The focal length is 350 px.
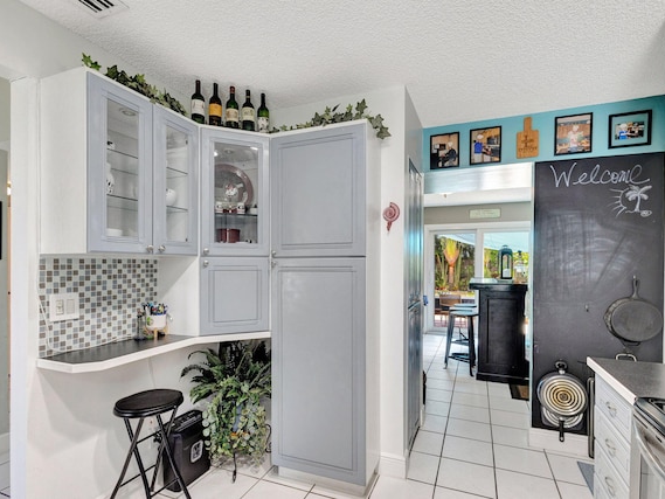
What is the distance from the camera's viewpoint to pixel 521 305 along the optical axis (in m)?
4.29

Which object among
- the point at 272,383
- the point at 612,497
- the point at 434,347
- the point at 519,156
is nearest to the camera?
the point at 612,497

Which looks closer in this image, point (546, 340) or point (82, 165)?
point (82, 165)

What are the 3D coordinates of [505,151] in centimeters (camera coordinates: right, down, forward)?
(145, -82, 294)

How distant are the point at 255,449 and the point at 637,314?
2.81 meters

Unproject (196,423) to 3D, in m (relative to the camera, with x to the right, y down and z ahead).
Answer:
(-0.91, 1.18, 2.39)

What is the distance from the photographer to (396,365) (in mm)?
2435

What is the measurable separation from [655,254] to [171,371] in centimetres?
357

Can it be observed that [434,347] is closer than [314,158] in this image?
No

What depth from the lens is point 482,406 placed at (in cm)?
363

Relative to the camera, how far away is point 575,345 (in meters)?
2.74

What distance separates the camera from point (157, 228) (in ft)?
6.55

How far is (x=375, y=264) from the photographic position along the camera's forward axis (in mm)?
2377

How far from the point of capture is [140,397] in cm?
194

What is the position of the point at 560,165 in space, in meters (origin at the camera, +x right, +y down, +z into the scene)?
(1.79, -0.66, 2.76)

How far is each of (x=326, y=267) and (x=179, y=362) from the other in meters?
1.33

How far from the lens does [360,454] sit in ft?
7.02

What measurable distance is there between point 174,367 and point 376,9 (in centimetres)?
256

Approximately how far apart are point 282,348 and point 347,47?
1.91m

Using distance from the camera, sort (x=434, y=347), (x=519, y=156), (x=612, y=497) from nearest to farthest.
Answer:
1. (x=612, y=497)
2. (x=519, y=156)
3. (x=434, y=347)

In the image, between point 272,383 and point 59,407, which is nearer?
point 59,407

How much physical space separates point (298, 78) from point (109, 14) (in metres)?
1.08

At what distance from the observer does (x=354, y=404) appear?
216 centimetres
